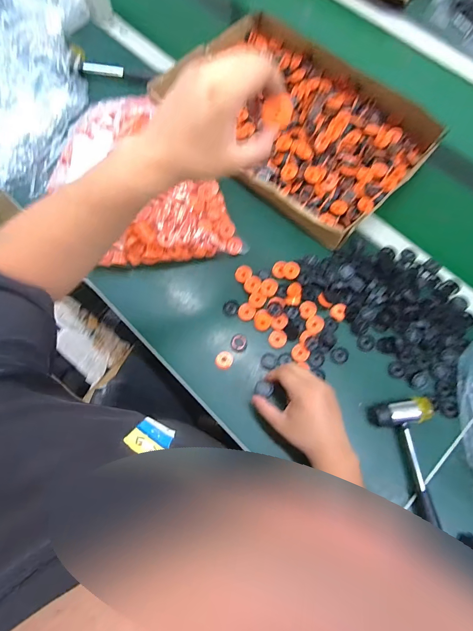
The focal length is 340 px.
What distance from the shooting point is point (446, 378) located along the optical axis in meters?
0.51

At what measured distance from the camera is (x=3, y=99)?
0.64 meters

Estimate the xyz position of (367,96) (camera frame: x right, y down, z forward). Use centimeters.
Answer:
(25.4, -42.3, 65.9)

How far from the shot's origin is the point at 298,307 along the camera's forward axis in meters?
0.55

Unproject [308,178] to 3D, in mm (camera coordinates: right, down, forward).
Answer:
(121, -228, 570)

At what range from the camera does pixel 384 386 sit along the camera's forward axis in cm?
52.5

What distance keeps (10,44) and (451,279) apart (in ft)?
3.02

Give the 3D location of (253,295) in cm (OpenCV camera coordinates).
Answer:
(2.7, -3.2, 55.0)

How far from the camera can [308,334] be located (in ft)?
1.75

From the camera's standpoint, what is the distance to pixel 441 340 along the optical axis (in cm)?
52.9

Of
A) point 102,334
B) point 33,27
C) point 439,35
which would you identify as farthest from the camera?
point 102,334

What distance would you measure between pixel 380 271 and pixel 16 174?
654 mm

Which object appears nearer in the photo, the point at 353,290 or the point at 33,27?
the point at 353,290

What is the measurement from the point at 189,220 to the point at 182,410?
35.1 centimetres

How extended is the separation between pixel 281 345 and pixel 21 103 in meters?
0.67

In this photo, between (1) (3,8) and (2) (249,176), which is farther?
(1) (3,8)

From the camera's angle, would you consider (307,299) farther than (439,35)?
No

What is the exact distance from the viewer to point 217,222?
1.862ft

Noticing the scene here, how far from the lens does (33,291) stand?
0.35 metres

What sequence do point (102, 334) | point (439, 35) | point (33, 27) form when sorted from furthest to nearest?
point (102, 334)
point (439, 35)
point (33, 27)

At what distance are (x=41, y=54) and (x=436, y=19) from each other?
834 mm

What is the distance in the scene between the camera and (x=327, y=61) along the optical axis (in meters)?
0.68

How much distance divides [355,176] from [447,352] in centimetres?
32.4
